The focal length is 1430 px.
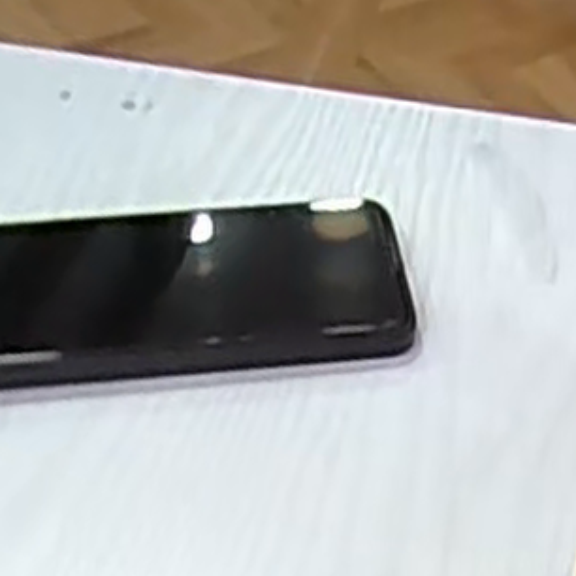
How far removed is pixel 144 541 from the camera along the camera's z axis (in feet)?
1.361

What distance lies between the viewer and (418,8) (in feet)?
7.106

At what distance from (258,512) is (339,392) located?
0.053 metres

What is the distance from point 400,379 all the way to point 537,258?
74 millimetres

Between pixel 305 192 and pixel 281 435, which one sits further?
pixel 305 192

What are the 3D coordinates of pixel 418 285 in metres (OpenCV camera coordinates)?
(0.045, -0.001, 0.487)

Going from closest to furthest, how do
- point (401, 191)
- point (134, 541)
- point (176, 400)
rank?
point (134, 541), point (176, 400), point (401, 191)

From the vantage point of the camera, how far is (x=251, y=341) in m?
0.467

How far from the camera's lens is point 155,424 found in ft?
1.471

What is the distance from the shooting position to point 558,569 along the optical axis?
0.396 meters

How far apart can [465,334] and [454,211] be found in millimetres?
64

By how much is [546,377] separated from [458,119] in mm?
145

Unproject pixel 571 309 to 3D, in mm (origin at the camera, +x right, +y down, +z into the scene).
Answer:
(95, 7, 473)

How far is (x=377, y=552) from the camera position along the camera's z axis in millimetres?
404

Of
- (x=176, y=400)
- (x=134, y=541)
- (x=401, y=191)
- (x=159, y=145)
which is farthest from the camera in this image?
(x=159, y=145)

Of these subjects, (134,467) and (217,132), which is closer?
(134,467)

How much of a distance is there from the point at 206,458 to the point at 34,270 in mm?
99

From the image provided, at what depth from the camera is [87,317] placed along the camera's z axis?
1.568 feet

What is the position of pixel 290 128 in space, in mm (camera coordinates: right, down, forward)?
(1, -64, 576)

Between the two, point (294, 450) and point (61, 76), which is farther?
point (61, 76)

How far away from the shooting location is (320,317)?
47.3 cm

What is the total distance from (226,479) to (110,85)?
231 mm

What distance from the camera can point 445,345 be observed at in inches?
18.48
